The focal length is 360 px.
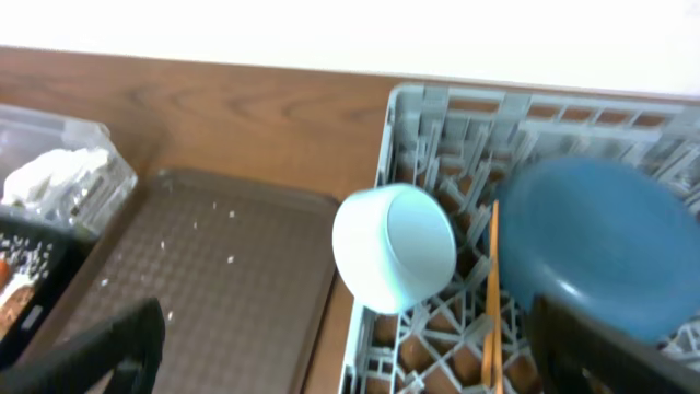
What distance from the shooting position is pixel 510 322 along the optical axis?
36.3 cm

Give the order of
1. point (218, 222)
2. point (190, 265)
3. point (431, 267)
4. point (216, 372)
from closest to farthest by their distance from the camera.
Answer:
point (431, 267) < point (216, 372) < point (190, 265) < point (218, 222)

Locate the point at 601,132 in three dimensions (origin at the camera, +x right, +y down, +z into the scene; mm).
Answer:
(309, -75, 427)

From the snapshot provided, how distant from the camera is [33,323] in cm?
39.2

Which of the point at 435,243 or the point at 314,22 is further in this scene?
the point at 314,22

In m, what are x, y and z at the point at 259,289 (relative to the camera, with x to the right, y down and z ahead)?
(-0.101, 0.110, 0.412)

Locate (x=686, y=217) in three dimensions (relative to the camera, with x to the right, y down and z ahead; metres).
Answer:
(0.308, 0.020, 0.319)

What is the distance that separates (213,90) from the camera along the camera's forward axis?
0.607m

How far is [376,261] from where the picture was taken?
0.280 metres

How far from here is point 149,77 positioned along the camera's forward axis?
639mm

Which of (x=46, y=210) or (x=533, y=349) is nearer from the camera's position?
(x=533, y=349)

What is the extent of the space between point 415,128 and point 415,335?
0.863 ft

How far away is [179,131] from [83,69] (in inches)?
11.40

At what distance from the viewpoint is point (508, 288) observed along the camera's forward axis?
1.117 ft

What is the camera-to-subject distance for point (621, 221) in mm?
321

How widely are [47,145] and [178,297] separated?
1.073 feet

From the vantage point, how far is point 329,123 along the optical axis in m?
0.549

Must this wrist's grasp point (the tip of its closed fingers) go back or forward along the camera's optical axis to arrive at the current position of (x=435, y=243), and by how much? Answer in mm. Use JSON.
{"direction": "forward", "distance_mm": 213}

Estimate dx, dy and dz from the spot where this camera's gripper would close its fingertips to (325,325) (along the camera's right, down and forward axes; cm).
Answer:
(-2.3, 10.8, 29.3)

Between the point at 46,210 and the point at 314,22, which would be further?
the point at 314,22

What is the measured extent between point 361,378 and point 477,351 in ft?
0.400

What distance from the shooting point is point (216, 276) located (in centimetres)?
42.4

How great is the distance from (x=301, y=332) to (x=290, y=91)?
386mm

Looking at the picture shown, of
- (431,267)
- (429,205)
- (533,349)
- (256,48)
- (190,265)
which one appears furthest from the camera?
(256,48)

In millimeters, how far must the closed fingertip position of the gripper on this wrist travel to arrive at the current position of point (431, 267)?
212

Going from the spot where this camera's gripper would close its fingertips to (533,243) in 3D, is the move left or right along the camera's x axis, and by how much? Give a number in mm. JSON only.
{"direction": "right", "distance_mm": 171}

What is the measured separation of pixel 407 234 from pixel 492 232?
0.099 meters
